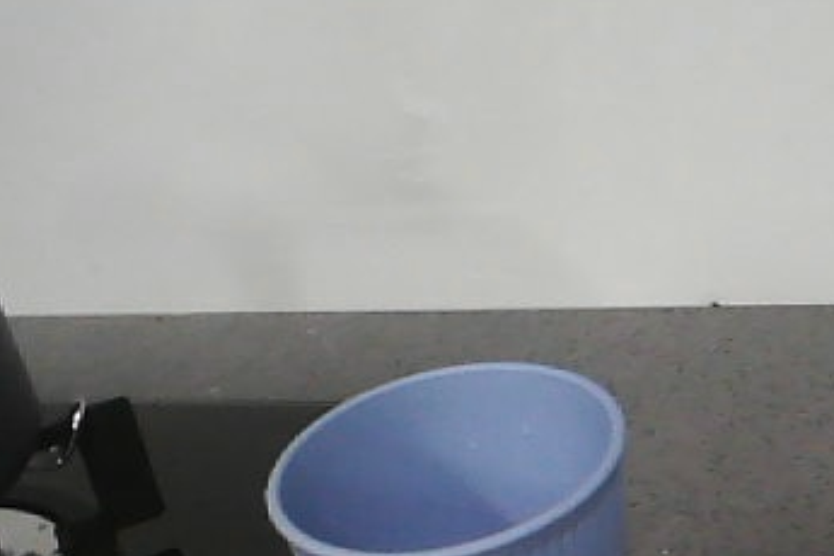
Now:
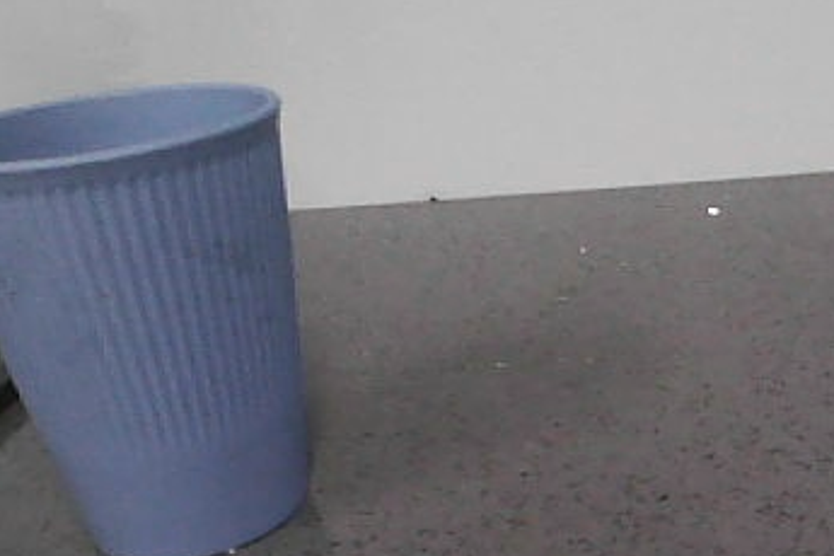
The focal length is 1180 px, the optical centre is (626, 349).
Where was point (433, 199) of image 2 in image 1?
[715, 305]
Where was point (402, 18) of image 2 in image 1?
[693, 124]
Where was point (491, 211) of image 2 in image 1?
[779, 336]
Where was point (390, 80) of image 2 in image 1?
[677, 185]
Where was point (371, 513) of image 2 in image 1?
out of view
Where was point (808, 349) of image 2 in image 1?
out of view
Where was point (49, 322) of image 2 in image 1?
out of view
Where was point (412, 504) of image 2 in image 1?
out of view
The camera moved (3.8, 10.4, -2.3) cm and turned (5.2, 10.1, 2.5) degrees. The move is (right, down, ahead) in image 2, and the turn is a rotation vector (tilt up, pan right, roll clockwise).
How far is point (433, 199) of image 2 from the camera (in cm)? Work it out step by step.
In image 1: (715, 305)
Lens distortion: small
Corrected for the turn = (715, 305) rotated by (-5.2, -10.1, -2.5) degrees = (507, 413)
Shift in y = 413 - 199 = 214 px
Pixels from centre = 413 - 349 = 64 px
Depth = (focal length * move down - pixels from centre * move ahead) / shift = (1180 * 10.4 - 64 * (-2.3)) / 214 = (12272 - (-147.2)) / 214 = 12419.2 / 214 = 58.0 cm
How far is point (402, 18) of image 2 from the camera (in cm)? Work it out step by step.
In image 1: (693, 124)
Lens distortion: small
Corrected for the turn = (693, 124) rotated by (-5.2, -10.1, -2.5) degrees = (477, 234)
Shift in y = 234 - 18 = 216 px
Pixels from centre = 234 - 349 = -115 px
Depth = (focal length * move down - pixels from centre * move ahead) / shift = (1180 * 10.4 - (-115) * (-2.3)) / 216 = (12272 - 264.5) / 216 = 12007.5 / 216 = 55.6 cm
